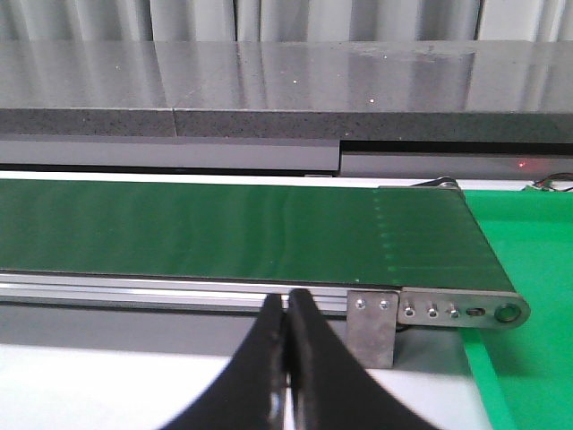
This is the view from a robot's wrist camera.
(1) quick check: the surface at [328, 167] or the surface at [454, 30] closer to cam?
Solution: surface at [328, 167]
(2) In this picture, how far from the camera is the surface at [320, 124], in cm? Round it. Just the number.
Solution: 57
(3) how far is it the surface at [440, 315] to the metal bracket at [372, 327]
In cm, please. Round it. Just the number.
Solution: 5
